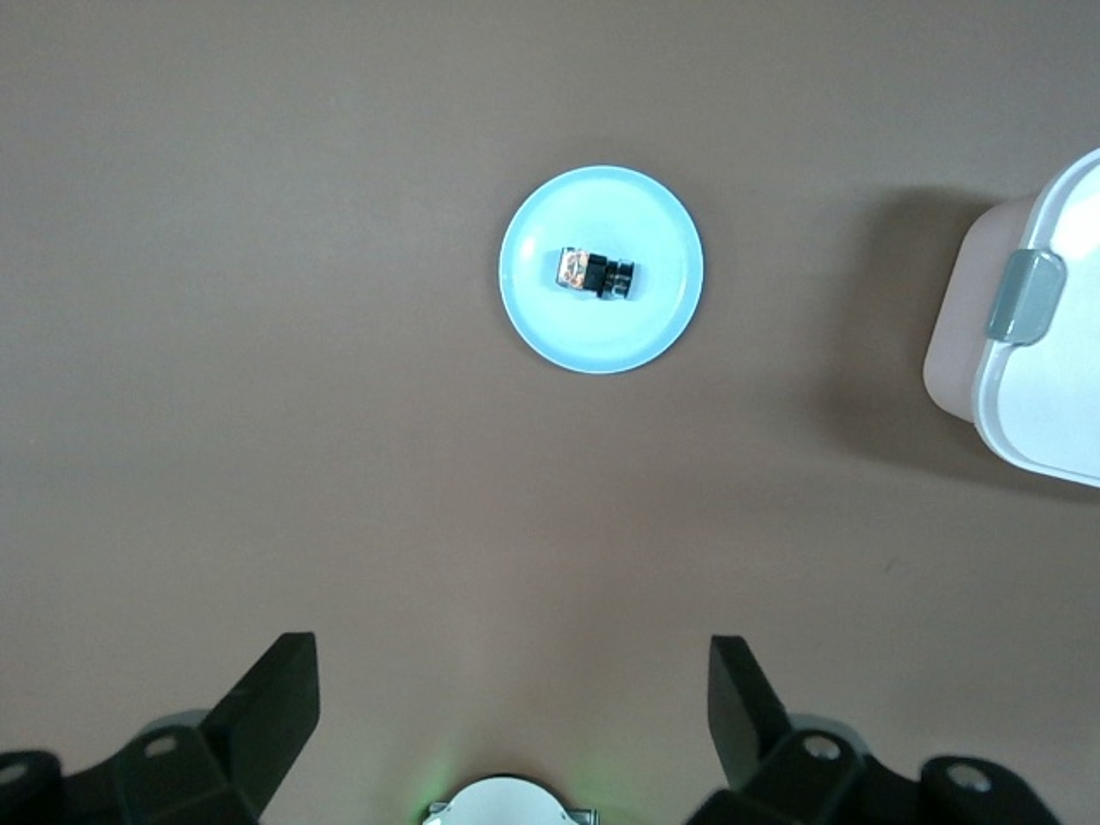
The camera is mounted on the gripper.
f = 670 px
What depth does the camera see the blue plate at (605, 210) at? 606 millimeters.
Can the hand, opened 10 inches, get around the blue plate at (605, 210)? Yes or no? Yes.
